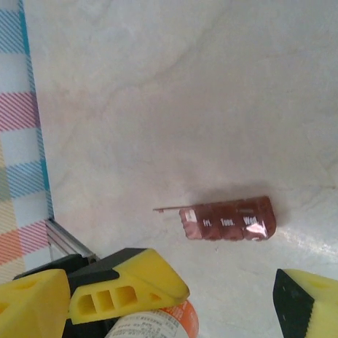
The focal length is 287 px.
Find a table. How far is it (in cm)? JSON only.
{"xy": [229, 87], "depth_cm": 28.4}
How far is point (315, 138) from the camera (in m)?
0.237
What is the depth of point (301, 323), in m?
0.075
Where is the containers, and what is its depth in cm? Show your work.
Pixel: (229, 218)
Edges: (213, 202), (218, 240)
Span in pixels = √((218 - 213)² + (240 - 202)²) = 38 px
Actual span ≈ 4.2 cm
Depth = focal length × actual span / span in pixels = 287 × 4.2 / 38 = 31.7 cm
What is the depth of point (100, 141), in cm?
48.7
